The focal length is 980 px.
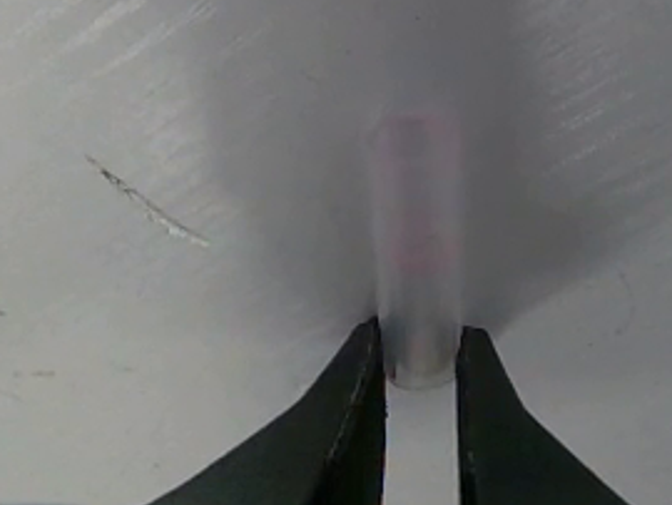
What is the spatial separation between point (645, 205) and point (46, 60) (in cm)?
8.2

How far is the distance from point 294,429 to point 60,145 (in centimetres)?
5.3

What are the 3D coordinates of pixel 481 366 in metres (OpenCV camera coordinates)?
(0.019, 0.015, 0.124)

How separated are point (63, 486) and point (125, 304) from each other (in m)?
0.043

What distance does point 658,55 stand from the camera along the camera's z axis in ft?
0.394

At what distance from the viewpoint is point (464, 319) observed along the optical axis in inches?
5.82

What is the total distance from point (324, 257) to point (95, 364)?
0.041 metres

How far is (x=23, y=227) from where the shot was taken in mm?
139

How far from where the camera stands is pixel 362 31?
119 millimetres

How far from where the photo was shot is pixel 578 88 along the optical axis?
0.123 meters

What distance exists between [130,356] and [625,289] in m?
0.076

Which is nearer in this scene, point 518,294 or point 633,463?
point 518,294

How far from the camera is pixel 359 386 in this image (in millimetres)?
114

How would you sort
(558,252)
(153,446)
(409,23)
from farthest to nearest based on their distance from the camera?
(153,446), (558,252), (409,23)

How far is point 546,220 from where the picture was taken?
0.447 feet

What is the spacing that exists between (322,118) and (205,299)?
0.035m

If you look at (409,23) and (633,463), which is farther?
(633,463)

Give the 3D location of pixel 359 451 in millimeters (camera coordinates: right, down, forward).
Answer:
(2, 19, 94)

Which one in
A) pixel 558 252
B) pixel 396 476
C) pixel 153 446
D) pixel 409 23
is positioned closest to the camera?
pixel 396 476

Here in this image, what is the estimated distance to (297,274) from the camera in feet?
0.470

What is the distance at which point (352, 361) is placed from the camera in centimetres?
12.3

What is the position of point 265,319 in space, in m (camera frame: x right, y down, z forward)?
(-0.010, 0.010, 0.149)

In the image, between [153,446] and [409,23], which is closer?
[409,23]
